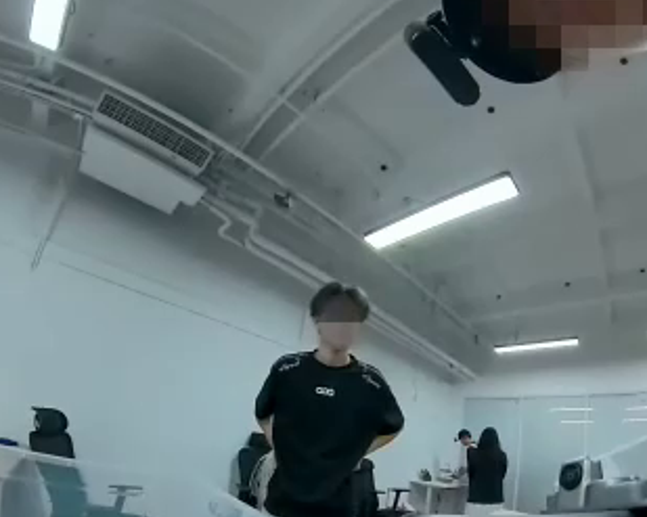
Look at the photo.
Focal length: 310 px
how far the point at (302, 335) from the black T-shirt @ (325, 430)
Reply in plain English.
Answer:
Estimated: 2.51 meters.
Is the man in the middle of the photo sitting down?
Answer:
No, he is standing.
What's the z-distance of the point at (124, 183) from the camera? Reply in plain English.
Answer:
About 2.45 meters from the camera.
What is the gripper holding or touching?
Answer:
It doesn't appear to be holding or touching anything in view.
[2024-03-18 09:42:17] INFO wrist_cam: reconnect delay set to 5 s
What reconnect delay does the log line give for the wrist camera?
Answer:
5 s
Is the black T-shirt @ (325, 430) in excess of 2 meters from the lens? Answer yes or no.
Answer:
no
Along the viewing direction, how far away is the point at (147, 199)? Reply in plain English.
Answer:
That's 2.62 meters.
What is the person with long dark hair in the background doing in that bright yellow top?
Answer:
The top is dark, not yellow; they're standing near a desk.
